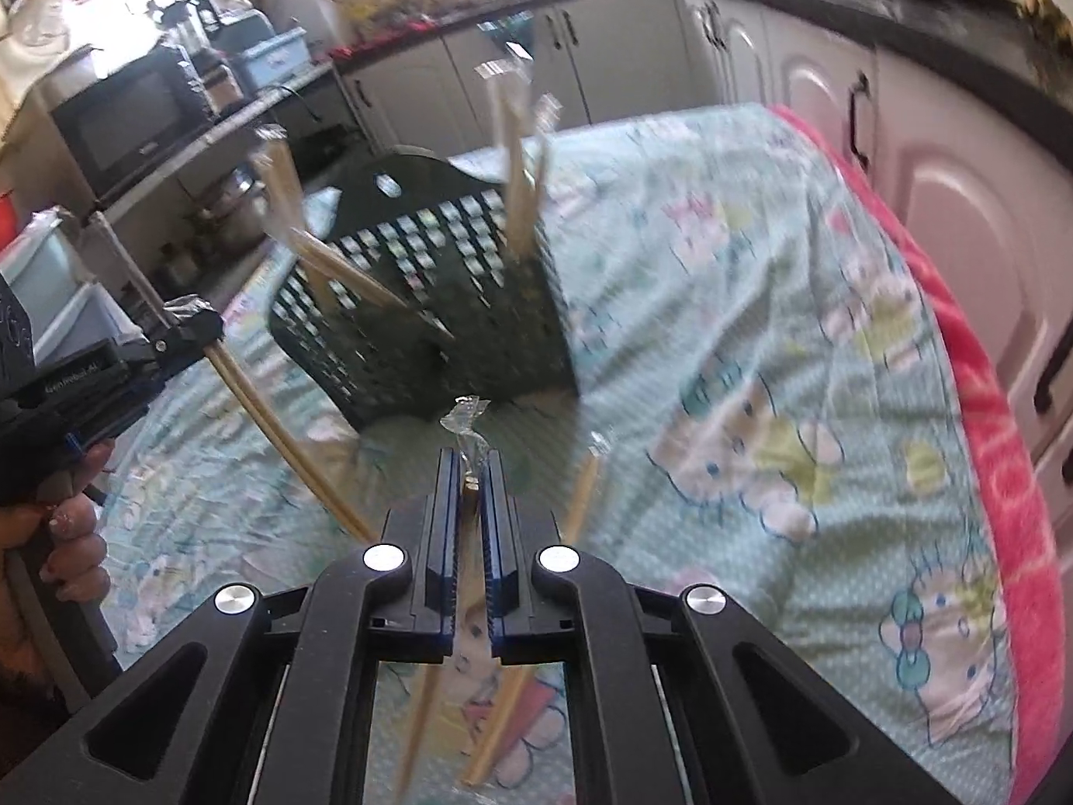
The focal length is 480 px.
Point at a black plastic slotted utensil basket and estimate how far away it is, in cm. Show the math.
Pixel: (414, 220)
Edges: (386, 154), (434, 415)
Size in pixels = √((434 − 386)² + (415 − 154)²) = 265 px
True size ≈ 17.8 cm
Distance from the camera = focal length × true size / size in pixels = 480 × 17.8 / 265 = 32.2 cm
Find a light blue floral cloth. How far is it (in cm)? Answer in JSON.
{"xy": [763, 367], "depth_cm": 25.5}
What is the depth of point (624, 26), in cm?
126.8
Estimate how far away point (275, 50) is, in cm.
131.1
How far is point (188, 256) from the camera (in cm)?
118.6
